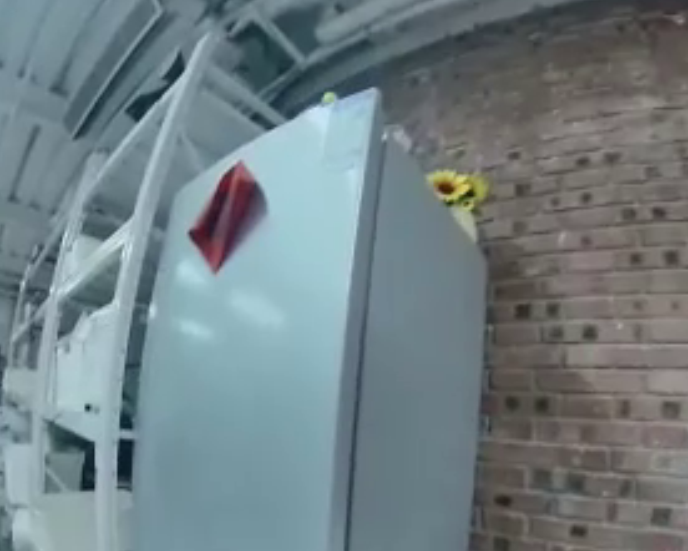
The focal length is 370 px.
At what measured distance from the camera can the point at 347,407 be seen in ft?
1.374

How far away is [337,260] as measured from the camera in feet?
1.541

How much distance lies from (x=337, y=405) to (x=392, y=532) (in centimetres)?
23.9

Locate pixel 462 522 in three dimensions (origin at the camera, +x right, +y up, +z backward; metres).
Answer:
(0.250, -0.533, -0.673)

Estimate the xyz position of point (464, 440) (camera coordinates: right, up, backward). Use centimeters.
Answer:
(25.2, -34.2, -71.0)

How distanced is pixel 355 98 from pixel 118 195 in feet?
4.535

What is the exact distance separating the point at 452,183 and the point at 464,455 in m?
0.619

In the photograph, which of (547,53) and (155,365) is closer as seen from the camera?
(155,365)

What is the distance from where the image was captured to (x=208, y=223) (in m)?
0.643

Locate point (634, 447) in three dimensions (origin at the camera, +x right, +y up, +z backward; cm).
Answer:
(63.4, -34.7, -60.9)

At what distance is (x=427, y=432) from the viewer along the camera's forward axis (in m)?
0.578

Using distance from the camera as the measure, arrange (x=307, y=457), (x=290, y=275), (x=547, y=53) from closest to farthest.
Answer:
(x=307, y=457)
(x=290, y=275)
(x=547, y=53)

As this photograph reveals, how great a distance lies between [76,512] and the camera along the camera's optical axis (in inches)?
34.98

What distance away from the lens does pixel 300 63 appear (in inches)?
67.83

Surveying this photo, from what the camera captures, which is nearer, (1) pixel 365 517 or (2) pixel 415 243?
(1) pixel 365 517

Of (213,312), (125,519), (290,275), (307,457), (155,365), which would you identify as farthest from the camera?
(125,519)

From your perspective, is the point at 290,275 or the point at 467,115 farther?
the point at 467,115

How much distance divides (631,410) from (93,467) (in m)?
2.165

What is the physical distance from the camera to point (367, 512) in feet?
1.372

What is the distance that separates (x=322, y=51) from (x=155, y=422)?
1591mm

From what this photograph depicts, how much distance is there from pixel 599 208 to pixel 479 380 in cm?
55.4

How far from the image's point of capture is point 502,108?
117.3 centimetres

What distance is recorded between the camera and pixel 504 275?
0.965 metres
